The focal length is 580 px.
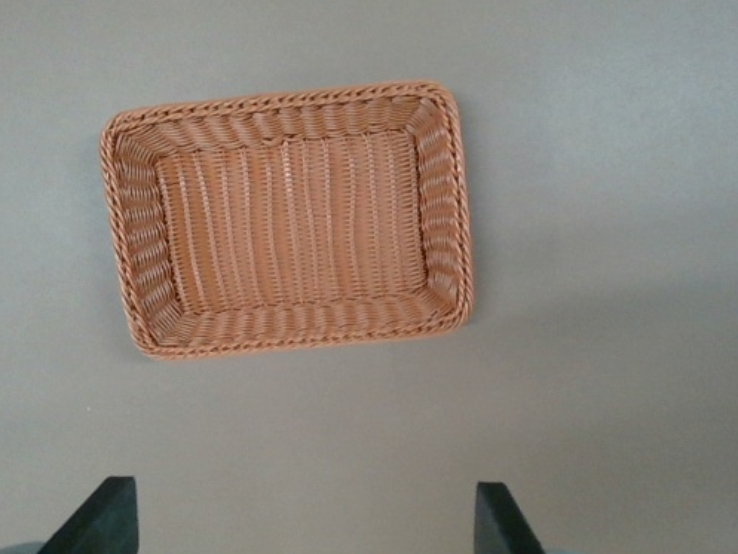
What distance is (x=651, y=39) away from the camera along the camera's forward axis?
2.022 feet

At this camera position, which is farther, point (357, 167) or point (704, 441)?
point (704, 441)

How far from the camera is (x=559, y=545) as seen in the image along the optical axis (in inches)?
26.58

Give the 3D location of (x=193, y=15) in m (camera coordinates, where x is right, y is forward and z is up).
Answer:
(-0.182, 0.593, 0.270)

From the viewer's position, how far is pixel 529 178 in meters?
0.63

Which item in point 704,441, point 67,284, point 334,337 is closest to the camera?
point 334,337

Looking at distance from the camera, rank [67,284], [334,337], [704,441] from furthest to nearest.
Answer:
[704,441], [67,284], [334,337]

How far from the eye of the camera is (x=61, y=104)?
597 mm

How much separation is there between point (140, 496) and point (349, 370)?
28.7 centimetres

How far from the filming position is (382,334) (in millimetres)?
574

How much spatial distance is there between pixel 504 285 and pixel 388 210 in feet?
0.50

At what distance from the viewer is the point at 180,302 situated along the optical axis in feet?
2.02

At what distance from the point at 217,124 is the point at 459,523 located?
51.7 cm

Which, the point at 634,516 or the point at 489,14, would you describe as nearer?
the point at 489,14

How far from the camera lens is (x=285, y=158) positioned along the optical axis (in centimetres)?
60.4

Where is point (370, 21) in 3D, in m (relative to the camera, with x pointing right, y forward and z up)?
(0.001, 0.602, 0.264)

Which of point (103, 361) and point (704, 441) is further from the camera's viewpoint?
point (704, 441)

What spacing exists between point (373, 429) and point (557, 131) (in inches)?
15.04

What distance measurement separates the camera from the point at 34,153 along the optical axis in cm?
60.1

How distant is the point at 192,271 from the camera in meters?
0.61

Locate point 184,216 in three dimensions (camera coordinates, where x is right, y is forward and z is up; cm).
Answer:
(-19.6, 60.6, 6.5)

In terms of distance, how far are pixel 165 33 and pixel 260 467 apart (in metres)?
0.48

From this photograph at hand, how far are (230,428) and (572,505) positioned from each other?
406 mm
